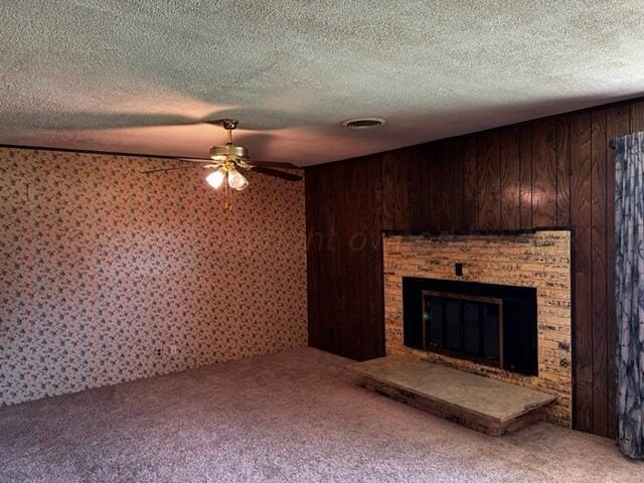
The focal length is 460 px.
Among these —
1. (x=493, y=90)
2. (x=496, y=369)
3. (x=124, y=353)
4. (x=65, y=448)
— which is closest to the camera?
(x=493, y=90)

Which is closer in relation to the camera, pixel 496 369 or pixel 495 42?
pixel 495 42

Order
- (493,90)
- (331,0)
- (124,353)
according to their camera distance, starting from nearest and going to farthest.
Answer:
(331,0) < (493,90) < (124,353)

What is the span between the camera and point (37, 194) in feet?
14.5

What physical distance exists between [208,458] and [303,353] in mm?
2760

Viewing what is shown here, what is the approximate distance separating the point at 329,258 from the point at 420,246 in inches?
60.5

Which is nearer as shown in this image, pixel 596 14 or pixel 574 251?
pixel 596 14

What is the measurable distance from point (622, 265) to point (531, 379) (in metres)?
1.24

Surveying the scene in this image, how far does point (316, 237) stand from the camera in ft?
20.2

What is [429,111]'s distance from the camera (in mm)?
3312

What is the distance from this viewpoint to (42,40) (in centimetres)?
193

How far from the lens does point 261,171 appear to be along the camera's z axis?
349cm

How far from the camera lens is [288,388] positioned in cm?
458

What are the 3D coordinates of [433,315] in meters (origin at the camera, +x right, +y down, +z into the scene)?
(1.12, 0.74, 4.64)

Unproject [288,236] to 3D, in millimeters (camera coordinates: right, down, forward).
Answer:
(-447, -60, 6137)

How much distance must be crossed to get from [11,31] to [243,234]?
396 centimetres

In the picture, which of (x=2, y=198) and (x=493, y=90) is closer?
(x=493, y=90)

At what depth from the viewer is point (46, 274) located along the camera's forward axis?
4.46m

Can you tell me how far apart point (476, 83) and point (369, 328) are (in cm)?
338

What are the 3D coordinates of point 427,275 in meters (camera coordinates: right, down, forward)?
(1.06, 0.34, 4.68)

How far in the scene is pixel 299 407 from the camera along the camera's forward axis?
411 centimetres

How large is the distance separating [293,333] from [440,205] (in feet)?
9.11

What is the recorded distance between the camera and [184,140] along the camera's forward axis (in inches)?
164
